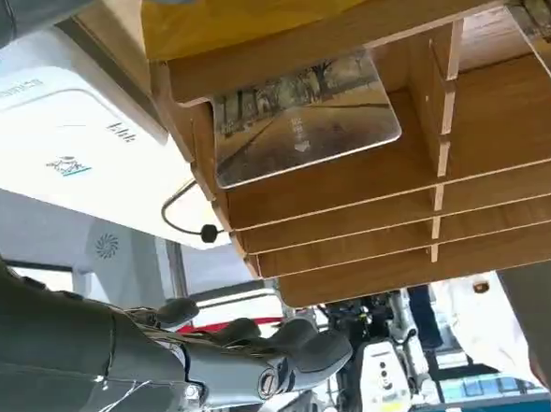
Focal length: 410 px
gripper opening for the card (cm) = 5.6
